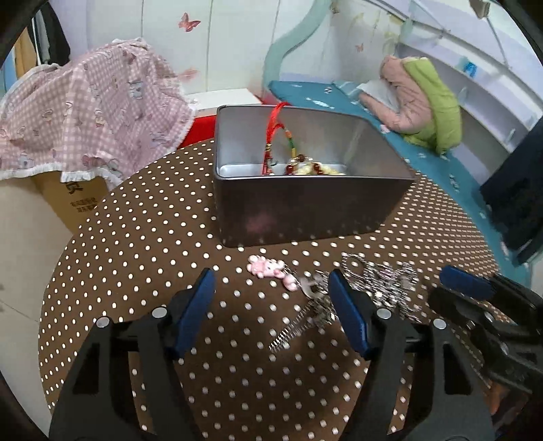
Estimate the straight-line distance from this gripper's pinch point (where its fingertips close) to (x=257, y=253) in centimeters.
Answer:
2.5

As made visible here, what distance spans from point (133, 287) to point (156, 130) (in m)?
0.955

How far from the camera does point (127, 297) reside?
115 mm

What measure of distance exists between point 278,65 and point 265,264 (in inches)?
55.06

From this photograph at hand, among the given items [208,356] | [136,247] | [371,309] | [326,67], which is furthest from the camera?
[326,67]

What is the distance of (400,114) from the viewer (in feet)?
3.019

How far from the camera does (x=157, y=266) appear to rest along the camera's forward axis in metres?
0.134

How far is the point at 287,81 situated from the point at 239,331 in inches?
58.55

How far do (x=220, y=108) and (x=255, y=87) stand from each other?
1324mm

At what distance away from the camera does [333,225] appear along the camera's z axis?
0.153m

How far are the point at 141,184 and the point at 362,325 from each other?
0.214 m

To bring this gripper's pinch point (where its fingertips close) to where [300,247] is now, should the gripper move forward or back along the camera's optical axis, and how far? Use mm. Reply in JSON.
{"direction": "forward", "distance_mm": 29}

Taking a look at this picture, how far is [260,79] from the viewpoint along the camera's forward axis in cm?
116.6

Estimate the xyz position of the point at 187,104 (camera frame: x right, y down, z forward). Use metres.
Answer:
(-0.435, -0.589, 0.904)

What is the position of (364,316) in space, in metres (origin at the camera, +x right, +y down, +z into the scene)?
(0.035, 0.037, 0.067)

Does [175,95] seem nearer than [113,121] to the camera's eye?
No

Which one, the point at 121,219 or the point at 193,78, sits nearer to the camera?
the point at 121,219

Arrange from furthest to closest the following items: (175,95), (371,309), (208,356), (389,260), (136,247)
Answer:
(175,95)
(389,260)
(136,247)
(208,356)
(371,309)

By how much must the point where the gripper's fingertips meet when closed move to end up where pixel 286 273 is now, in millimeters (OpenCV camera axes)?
(11, 4, 12)

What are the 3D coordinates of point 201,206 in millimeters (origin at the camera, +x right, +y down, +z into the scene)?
(-60, -10, 171)

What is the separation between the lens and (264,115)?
0.163 m

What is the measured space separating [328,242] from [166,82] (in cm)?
107.5

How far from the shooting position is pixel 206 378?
9.4 centimetres

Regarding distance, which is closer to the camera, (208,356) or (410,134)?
(208,356)

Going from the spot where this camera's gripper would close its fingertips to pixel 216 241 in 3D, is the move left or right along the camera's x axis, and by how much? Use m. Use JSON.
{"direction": "left", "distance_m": 0.042}

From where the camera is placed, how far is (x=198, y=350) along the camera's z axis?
0.105 m

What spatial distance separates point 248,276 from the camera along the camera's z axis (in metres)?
0.140
